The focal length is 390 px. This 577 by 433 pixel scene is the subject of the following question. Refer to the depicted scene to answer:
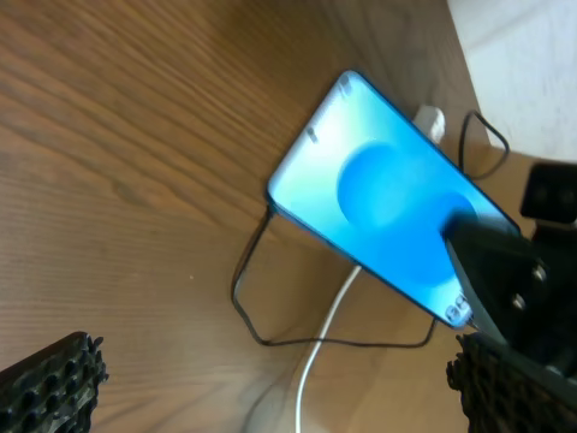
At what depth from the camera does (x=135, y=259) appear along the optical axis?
28.3 cm

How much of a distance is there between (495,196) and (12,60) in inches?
37.86

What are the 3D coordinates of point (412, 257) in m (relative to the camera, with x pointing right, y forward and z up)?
(0.068, 0.217, -0.023)

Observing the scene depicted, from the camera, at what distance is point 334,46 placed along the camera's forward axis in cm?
36.0

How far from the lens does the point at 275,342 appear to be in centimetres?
50.3

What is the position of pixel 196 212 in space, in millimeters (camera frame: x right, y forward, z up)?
(-74, 311, 3)

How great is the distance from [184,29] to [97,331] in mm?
220

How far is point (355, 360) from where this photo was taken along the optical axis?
31.26 inches

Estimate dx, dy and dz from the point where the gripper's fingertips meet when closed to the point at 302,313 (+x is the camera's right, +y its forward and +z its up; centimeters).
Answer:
(2.3, 43.4, -9.7)

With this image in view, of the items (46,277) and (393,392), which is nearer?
(46,277)

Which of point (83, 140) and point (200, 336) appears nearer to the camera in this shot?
point (83, 140)

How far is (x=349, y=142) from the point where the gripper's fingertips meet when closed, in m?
0.120

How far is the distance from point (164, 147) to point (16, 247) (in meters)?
0.107

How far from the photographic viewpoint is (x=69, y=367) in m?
0.084

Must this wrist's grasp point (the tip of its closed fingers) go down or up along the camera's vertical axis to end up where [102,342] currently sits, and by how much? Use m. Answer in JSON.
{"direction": "down", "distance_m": 0.062}

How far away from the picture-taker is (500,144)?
924mm

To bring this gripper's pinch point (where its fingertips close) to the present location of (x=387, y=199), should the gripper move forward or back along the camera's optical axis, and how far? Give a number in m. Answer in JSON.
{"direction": "forward", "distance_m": 0.107}

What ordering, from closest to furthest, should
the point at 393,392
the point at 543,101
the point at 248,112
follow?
the point at 248,112, the point at 543,101, the point at 393,392

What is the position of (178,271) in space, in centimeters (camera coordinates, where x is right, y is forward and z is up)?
(-9.2, 32.2, -4.5)

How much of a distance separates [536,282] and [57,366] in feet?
0.800

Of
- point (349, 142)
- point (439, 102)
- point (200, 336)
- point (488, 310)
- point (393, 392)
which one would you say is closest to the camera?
point (349, 142)

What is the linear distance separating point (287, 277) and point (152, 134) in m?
0.259

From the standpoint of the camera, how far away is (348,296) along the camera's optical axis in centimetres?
62.9

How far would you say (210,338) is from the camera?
1.295 feet

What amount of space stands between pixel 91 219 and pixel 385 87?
13.96 inches

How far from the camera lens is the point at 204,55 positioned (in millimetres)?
260
